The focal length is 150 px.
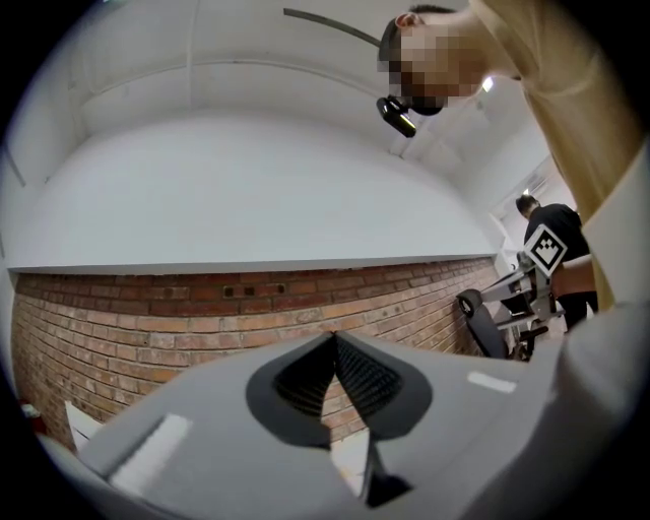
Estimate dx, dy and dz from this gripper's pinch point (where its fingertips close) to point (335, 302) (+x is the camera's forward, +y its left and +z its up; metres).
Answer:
(0.509, -0.026, -0.130)

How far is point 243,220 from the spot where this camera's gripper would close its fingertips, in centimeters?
52.2

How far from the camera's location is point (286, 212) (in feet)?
1.874

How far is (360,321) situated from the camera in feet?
2.010

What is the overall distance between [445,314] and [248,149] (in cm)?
154.6

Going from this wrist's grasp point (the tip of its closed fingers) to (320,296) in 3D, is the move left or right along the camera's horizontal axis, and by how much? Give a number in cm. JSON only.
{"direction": "left", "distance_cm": 3.7}

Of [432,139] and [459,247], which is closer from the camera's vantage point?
[459,247]

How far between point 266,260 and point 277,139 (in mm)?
892

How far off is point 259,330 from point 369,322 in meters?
0.444

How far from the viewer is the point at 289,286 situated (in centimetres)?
58.7

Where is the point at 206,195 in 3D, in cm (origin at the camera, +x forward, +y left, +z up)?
(48.3, 47.6, 24.7)

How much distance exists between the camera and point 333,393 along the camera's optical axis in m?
0.440

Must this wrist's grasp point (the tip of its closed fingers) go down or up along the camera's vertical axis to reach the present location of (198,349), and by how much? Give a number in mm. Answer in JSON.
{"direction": "down", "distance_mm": 252}

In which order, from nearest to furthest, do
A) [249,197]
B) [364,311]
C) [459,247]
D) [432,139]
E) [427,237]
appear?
[249,197], [364,311], [427,237], [459,247], [432,139]

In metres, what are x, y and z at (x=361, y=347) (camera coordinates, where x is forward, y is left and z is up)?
(0.084, -0.020, -0.055)

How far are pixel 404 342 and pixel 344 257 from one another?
510 mm

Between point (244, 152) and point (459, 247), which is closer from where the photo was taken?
point (244, 152)

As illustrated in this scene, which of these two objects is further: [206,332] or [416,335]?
[416,335]

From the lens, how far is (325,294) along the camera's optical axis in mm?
621

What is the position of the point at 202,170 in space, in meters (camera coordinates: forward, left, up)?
(0.531, 0.580, 0.409)

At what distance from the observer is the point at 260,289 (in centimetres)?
54.2

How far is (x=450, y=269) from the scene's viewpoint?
1.042m

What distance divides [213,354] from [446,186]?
2984 mm

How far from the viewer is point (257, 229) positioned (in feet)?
1.626

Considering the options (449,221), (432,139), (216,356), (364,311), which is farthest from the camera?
(432,139)

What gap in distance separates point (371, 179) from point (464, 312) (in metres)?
1.126

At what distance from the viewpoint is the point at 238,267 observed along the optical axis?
17.90 inches
